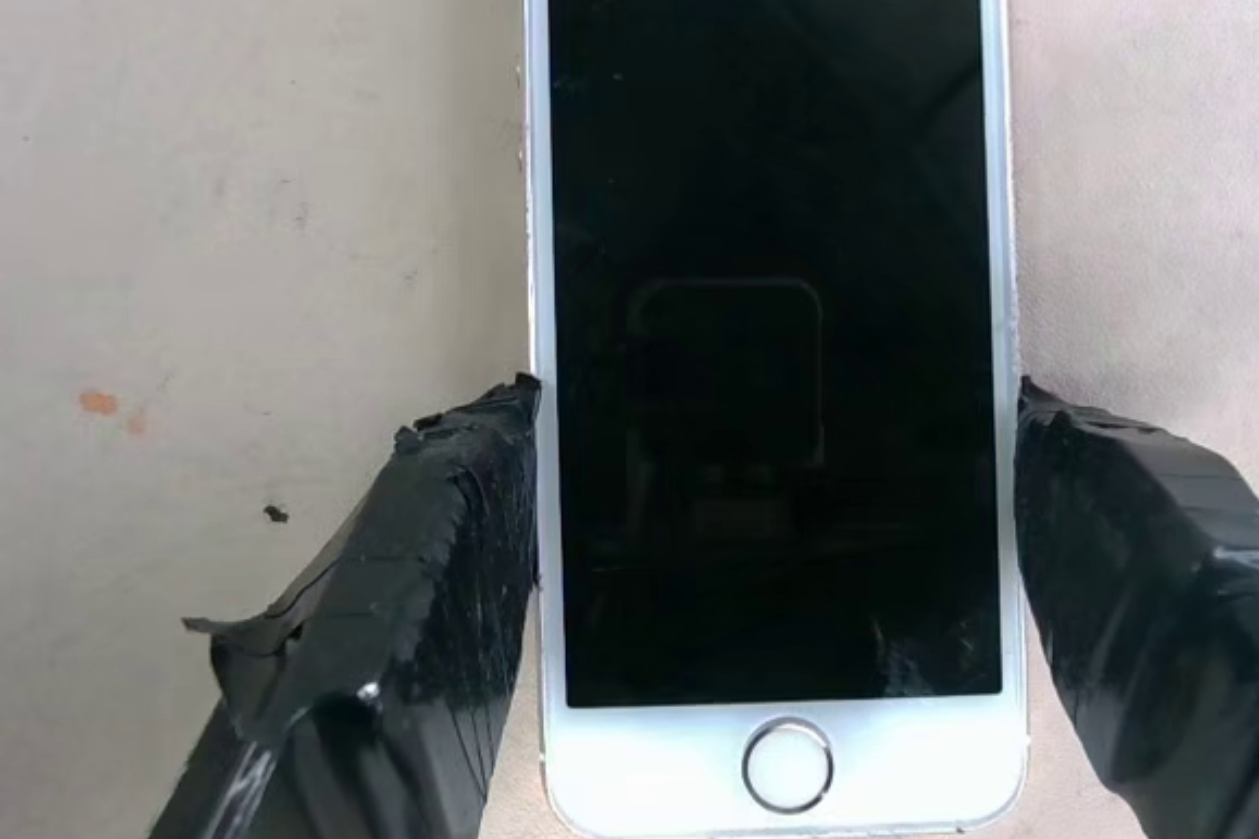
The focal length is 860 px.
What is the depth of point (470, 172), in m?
0.11
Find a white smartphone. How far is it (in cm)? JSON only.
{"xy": [770, 118], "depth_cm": 9.8}
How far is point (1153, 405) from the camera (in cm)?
10.6
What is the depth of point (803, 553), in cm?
9.5
